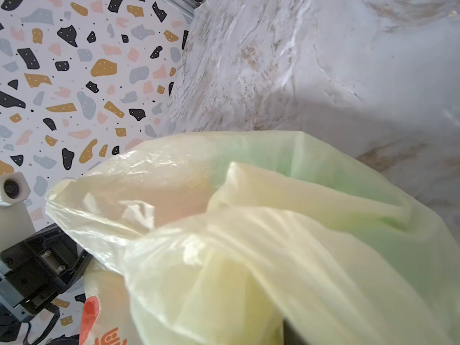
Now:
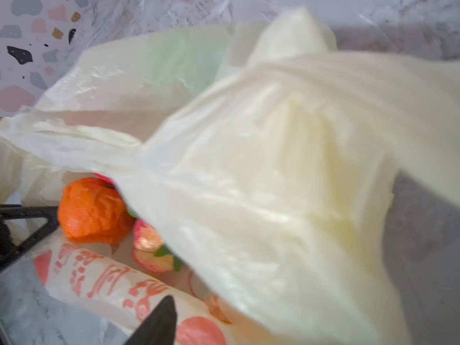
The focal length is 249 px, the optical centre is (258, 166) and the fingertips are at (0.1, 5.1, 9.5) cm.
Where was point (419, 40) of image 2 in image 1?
out of view
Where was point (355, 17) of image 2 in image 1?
[438, 114]
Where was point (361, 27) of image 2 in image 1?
[448, 132]
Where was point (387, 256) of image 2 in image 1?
out of view
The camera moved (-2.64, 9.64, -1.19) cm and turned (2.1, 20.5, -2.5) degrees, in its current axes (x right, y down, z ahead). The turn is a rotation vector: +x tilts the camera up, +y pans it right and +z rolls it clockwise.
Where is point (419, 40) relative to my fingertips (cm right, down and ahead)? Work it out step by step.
In image 1: out of view, so can't triangulate
Depth by eye ≈ 17.8 cm
Right of the camera ≈ 11.5 cm
Down from the camera ≈ -8.4 cm
From the fingertips = (right, down, depth) - fingertips = (11.5, -8.4, 17.8) - (0.1, 5.1, 9.5) = (11.4, -13.5, 8.3) cm
Between the fingers? no
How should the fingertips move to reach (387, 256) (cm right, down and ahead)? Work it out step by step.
In image 1: out of view, so can't triangulate
Depth by eye ≈ 15.1 cm
Right of the camera ≈ 7.8 cm
Down from the camera ≈ 5.1 cm
From the fingertips = (right, down, depth) - fingertips = (7.8, 5.1, 15.1) - (0.1, 5.1, 9.5) = (7.7, 0.0, 5.6) cm
Between the fingers? no
